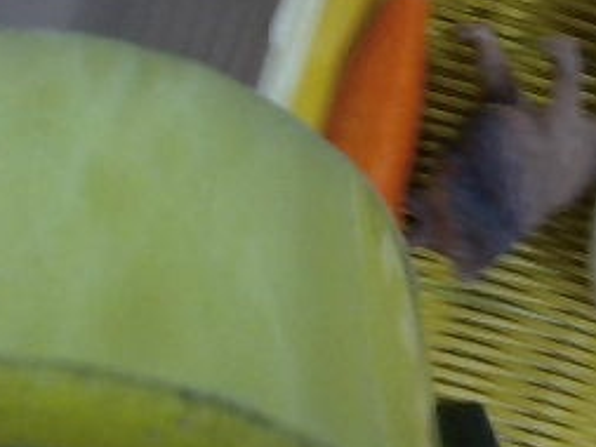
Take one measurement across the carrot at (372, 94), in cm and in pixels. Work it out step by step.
True size ≈ 2.6 cm
Endpoints: (339, 89), (422, 102)
Size in the image = √((422 − 339)² + (102 − 89)²) = 84 px
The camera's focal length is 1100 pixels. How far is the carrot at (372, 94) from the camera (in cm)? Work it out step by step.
Depth = focal length × true size / size in the image = 1100 × 2.6 / 84 = 34.0 cm
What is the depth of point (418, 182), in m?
0.352
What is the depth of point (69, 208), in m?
0.104
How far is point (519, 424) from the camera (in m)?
0.384
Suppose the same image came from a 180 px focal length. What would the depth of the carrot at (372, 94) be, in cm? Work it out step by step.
Depth = focal length × true size / size in the image = 180 × 2.6 / 84 = 5.6 cm
